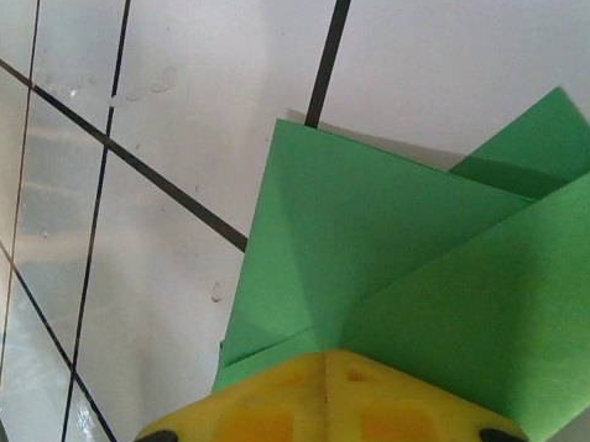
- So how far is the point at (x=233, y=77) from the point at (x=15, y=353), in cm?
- About 23 cm.
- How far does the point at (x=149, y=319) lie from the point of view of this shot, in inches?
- I'd say 6 in.
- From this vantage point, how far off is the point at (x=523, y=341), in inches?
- It's 3 in away.
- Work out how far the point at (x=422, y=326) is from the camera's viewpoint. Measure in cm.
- Depth: 8 cm.
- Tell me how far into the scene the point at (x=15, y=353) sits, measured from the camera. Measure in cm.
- The point at (x=15, y=353) sits about 28 cm away.
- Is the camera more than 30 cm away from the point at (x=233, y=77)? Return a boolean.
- false
